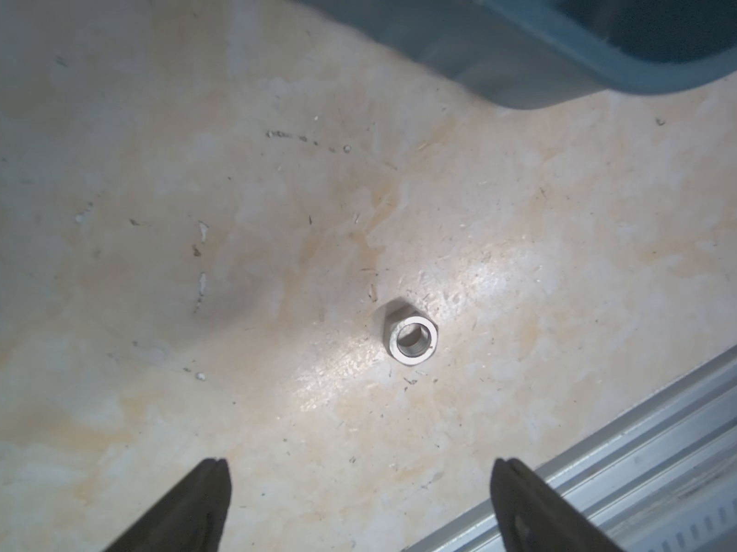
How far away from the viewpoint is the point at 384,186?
13.9cm

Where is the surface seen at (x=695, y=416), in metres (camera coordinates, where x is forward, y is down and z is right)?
(0.203, 0.083, 0.207)

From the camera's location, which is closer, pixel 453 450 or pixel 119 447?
pixel 119 447

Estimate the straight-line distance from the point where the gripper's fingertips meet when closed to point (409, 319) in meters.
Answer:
0.07

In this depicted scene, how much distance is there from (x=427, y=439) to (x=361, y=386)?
0.05 meters

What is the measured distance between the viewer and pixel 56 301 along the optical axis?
0.12 meters

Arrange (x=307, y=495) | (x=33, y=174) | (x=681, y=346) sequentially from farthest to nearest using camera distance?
(x=681, y=346) → (x=307, y=495) → (x=33, y=174)

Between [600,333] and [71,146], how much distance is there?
261 mm

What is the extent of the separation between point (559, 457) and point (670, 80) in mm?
190

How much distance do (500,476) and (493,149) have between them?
0.12m

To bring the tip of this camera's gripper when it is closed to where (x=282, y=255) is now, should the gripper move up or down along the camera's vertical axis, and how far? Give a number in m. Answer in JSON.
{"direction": "up", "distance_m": 0.063}

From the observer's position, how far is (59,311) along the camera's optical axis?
0.411 ft

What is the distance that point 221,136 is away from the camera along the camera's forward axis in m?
0.12

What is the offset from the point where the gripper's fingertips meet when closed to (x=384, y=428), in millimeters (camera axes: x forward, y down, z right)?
(73, 23, 14)

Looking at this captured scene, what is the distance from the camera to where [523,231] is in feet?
0.51

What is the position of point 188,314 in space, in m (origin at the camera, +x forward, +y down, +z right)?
(0.135, 0.017, -0.082)

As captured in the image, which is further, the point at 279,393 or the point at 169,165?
the point at 279,393

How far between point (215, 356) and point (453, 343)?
0.12 metres

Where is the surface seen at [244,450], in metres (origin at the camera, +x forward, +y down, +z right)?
(0.153, 0.085, -0.065)

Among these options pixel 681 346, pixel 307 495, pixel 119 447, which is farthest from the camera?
pixel 681 346

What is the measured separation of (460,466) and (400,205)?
0.14m

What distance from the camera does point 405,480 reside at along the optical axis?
0.574ft

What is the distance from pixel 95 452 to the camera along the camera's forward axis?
0.14 metres

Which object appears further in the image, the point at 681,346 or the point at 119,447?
the point at 681,346

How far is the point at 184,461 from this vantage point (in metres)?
0.15

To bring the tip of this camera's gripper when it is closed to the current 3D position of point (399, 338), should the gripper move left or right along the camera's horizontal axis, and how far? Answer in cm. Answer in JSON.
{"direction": "right", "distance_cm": 2.0}

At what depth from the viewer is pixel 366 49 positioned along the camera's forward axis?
0.13m
